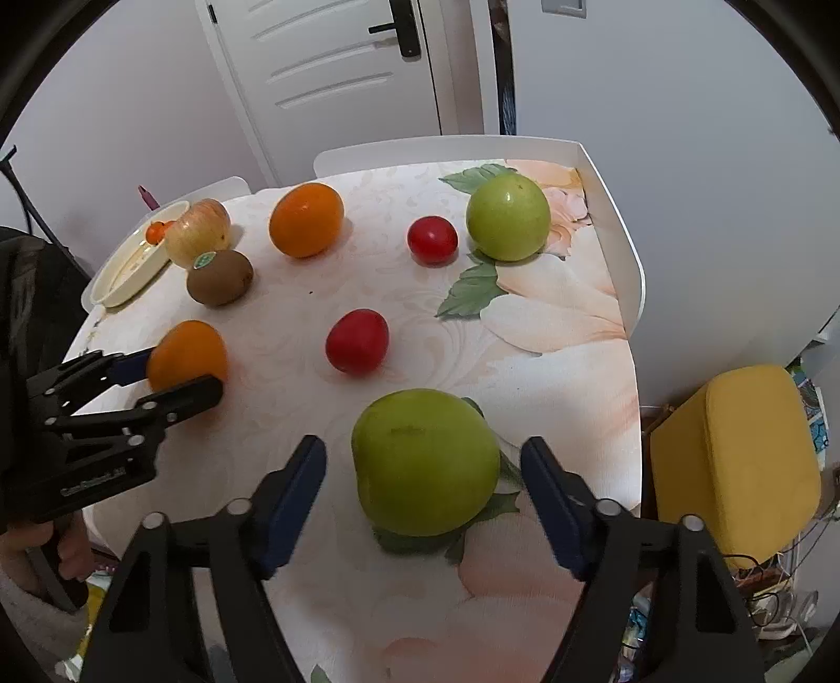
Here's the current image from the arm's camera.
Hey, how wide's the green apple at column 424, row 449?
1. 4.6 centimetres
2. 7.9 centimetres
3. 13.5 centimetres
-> 1.
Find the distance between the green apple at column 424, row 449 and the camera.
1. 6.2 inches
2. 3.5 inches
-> 2.
